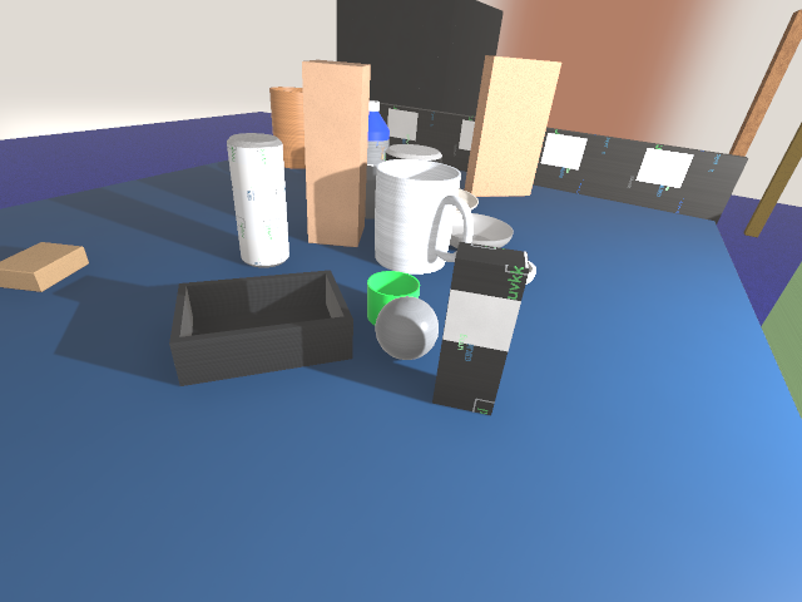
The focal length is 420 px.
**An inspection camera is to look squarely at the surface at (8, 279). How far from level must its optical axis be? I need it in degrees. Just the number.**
0

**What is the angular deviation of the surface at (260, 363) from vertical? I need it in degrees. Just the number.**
0

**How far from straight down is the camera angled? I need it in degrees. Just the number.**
59

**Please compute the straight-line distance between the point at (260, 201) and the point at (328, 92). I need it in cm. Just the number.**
13.9

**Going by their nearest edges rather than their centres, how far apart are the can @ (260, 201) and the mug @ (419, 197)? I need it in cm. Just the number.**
9.8

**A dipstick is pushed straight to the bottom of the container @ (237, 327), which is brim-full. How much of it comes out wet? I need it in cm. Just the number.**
3.3

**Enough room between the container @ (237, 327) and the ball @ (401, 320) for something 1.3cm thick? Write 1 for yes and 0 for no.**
1

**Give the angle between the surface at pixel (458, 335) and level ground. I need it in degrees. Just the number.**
90

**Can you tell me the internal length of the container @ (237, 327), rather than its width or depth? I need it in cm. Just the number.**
11.6

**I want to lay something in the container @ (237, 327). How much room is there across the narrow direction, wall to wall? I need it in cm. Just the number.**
7.4

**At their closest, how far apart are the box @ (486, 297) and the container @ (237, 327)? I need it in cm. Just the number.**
7.2

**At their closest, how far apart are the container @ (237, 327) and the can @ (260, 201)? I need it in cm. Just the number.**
8.9

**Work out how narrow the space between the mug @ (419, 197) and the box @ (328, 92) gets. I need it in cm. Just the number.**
2.3

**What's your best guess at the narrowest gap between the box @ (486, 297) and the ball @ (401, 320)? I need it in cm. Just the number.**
1.6

